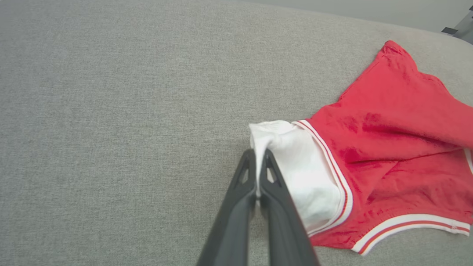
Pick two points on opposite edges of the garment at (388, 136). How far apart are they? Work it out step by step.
Physical size ≈ 21.1 cm
Edge pixels: (354, 81), (445, 230)
Size in the image = √((445 − 354)² + (230 − 81)²) = 175 px
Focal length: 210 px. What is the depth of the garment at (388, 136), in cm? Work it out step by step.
Distance from the camera = focal length × physical size / size in the image = 210 × 21.1 / 175 = 25.3 cm
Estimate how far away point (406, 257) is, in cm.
21.6
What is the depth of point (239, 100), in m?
0.256
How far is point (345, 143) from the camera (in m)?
0.238
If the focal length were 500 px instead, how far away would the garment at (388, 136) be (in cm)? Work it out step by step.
Distance from the camera = focal length × physical size / size in the image = 500 × 21.1 / 175 = 60.3 cm
